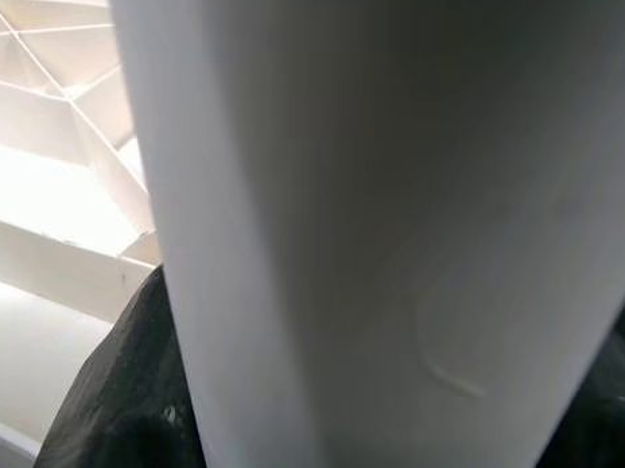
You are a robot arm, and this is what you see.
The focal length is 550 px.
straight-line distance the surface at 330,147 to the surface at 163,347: 0.033m
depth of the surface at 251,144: 0.047m
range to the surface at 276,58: 0.042m
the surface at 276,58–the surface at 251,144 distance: 0.008m
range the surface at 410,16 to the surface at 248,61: 0.013m
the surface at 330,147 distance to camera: 0.046m
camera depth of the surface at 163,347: 0.063m
